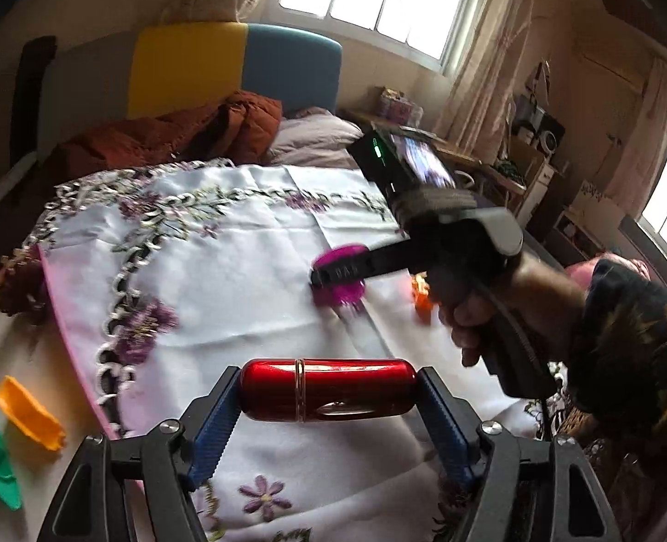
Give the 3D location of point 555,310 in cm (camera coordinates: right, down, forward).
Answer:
(14.0, 2.1, 13.8)

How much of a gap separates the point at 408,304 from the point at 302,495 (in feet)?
0.690

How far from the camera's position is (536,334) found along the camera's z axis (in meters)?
0.153

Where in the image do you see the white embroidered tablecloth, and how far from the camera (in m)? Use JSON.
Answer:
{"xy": [244, 271], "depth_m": 0.259}

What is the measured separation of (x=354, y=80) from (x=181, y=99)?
2.861 ft

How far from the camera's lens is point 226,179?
39.6 cm

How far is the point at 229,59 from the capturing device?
26.99 inches

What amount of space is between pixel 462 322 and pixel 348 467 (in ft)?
0.393

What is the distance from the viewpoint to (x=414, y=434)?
172mm

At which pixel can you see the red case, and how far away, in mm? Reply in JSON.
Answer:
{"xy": [327, 395], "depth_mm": 95}

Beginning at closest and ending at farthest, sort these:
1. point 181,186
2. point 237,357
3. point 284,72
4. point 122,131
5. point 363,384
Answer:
point 363,384 < point 237,357 < point 181,186 < point 122,131 < point 284,72

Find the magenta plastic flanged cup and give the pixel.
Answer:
(347, 292)

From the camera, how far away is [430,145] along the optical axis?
210 millimetres

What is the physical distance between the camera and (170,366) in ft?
0.540

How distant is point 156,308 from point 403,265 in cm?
19.1

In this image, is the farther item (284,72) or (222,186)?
(284,72)

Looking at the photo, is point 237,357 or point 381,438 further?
point 237,357

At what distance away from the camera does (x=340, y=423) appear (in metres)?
0.169

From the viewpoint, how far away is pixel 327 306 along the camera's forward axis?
255 mm

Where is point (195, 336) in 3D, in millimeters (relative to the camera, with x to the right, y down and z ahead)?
(-104, 48, 190)
